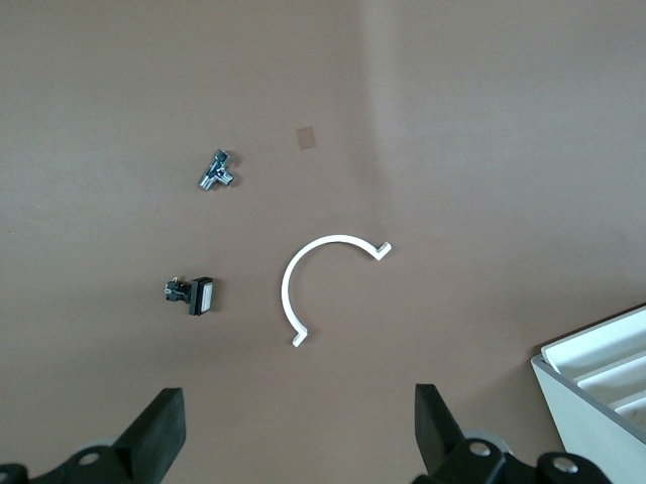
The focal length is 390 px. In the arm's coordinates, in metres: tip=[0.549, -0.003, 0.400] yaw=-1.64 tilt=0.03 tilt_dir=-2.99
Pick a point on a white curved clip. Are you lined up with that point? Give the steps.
White curved clip: pixel (330, 239)
Going straight down, the gripper lands at: (317, 256)
Gap right in the picture ≈ 0.019 m
Gap up in the picture ≈ 0.024 m
Picture right, in the arm's axes = (cos(yaw), sin(yaw)) = (cos(-1.64), sin(-1.64)) = (-0.069, -0.998)
Picture up, in the arm's axes = (-sin(yaw), cos(yaw)) = (0.998, -0.069)
Move = gap right * picture right + gap up * picture up = 0.019 * (-0.069, -0.998) + 0.024 * (0.998, -0.069) = (0.023, -0.021) m
New position = tip + move = (0.549, -0.003) + (0.023, -0.021) = (0.572, -0.024) m
Length of the move = sqrt(0.023^2 + (-0.021)^2) = 0.031 m
Lined up (within 0.02 m)? 0.031 >= 0.02, so no
